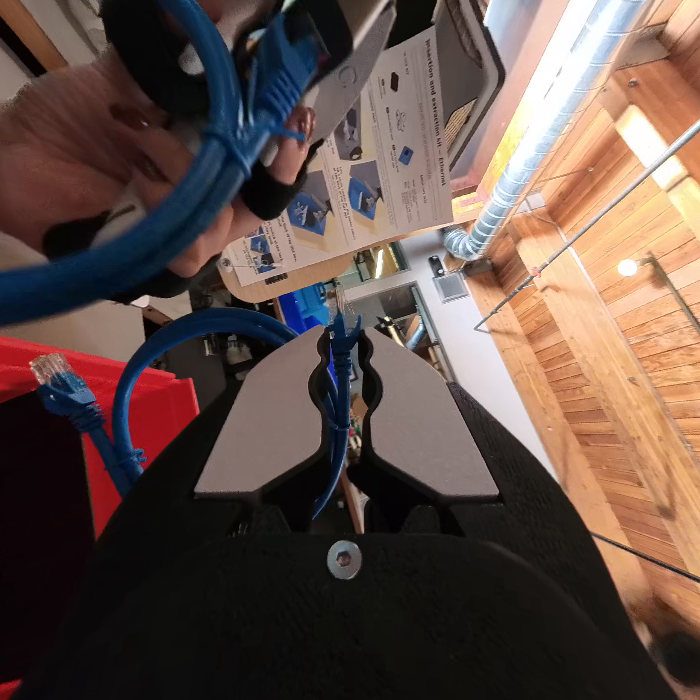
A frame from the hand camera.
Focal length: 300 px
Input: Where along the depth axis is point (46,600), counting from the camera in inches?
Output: It's about 7.9 inches away.
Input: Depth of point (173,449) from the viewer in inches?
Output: Looks like 2.9 inches.
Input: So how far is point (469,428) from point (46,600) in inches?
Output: I get 11.8 inches.
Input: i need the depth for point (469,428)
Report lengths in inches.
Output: 3.1 inches from the camera.
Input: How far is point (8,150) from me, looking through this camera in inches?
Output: Close to 4.4 inches.
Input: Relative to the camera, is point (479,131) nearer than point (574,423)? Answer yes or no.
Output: Yes
